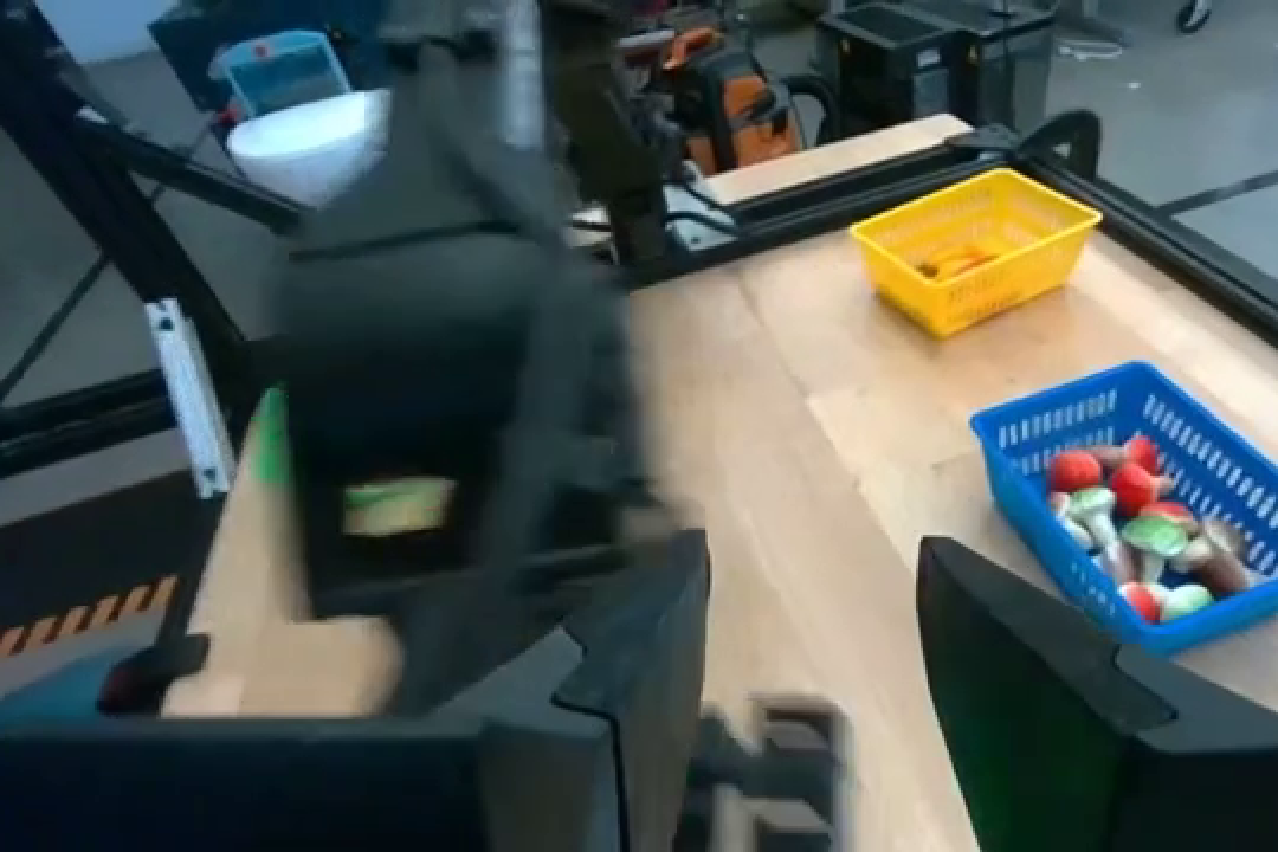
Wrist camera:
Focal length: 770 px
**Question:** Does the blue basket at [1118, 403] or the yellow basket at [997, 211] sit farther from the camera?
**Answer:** the yellow basket

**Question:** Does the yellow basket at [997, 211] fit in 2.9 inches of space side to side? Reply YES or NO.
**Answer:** NO

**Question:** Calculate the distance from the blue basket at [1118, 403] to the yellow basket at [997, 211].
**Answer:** around 10.2 inches

